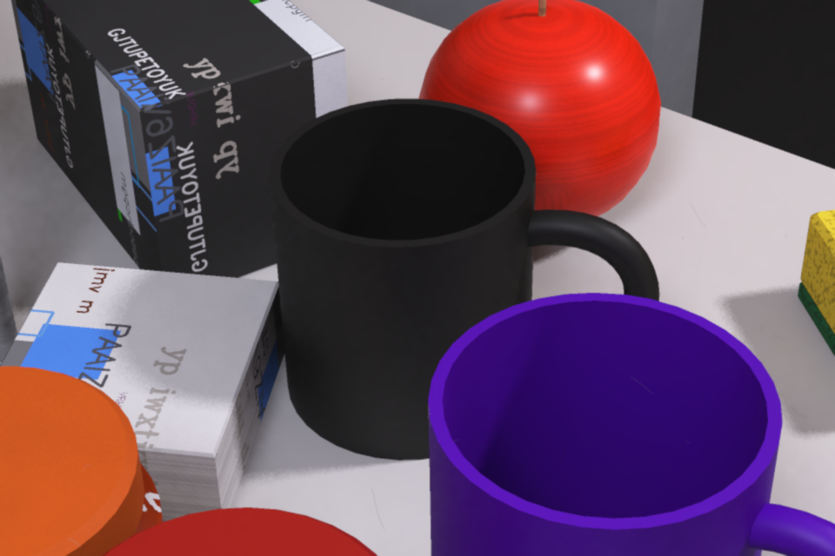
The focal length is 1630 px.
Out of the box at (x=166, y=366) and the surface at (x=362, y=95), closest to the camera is the box at (x=166, y=366).
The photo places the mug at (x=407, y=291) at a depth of 432 mm.
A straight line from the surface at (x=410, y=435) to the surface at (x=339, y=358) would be 32 mm long.
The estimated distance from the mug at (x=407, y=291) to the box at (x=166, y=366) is 77 mm.
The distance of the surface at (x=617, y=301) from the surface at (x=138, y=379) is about 150 mm.
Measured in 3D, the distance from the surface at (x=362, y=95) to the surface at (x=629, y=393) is 268 mm.
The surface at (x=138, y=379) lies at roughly 457 mm from the camera.
